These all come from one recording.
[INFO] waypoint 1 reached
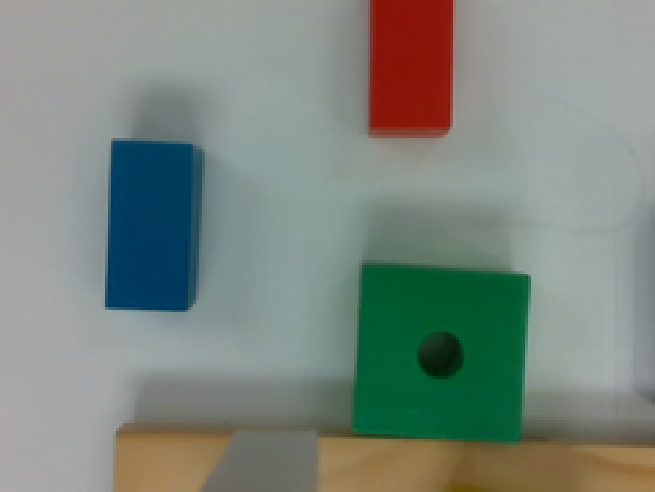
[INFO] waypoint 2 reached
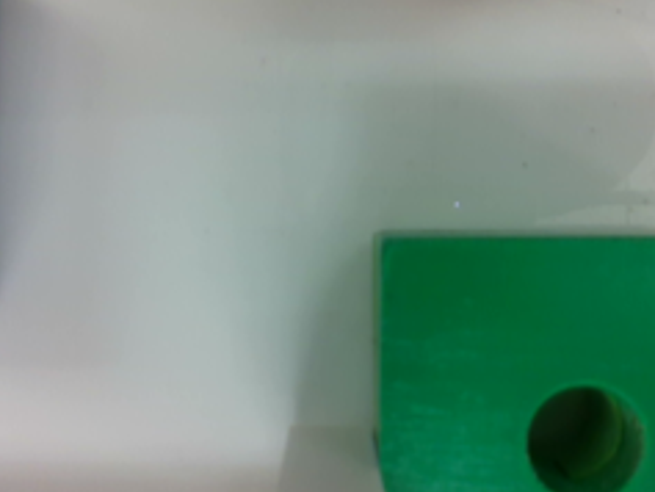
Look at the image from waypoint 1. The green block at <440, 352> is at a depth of 30.3 centimetres.
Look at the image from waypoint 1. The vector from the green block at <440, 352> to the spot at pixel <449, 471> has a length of 4.3 centimetres.
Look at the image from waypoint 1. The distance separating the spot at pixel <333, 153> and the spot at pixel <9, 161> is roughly 11.9 centimetres.
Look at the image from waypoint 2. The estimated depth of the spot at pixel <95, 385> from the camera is 15.2 centimetres.
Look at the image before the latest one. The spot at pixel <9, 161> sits 31.9 centimetres from the camera.
